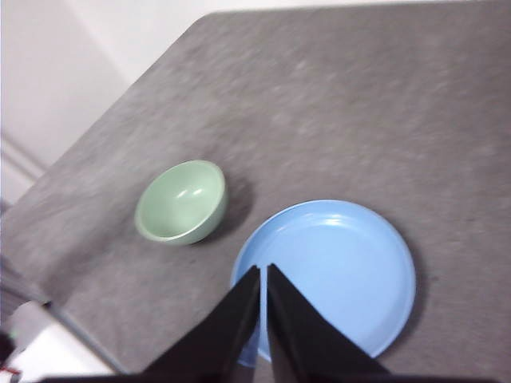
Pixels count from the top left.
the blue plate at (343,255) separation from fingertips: 32 cm
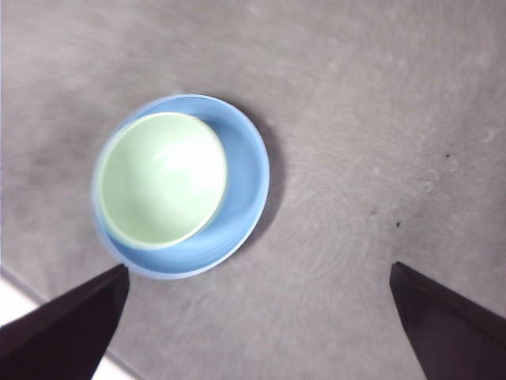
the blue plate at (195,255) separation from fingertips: 25 cm
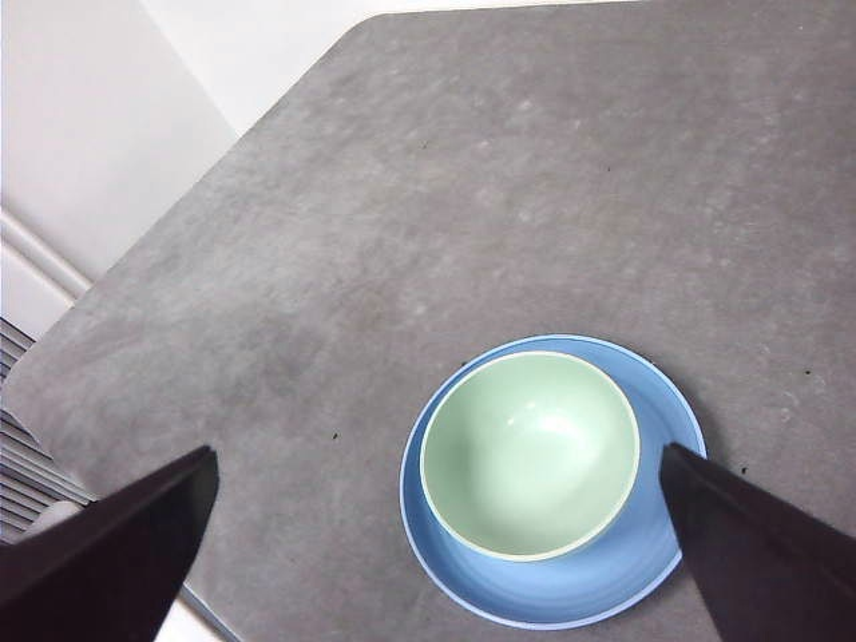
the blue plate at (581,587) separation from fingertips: 28 cm
